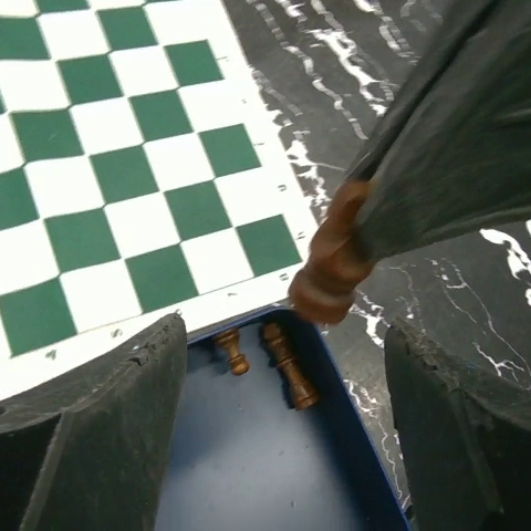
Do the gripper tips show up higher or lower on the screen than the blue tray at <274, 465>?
higher

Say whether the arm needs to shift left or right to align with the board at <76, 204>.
left

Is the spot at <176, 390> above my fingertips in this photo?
no

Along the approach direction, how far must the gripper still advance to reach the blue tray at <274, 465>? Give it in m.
0.011

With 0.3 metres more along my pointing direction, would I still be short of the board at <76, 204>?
no

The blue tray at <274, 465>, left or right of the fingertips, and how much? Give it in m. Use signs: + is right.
-0.007

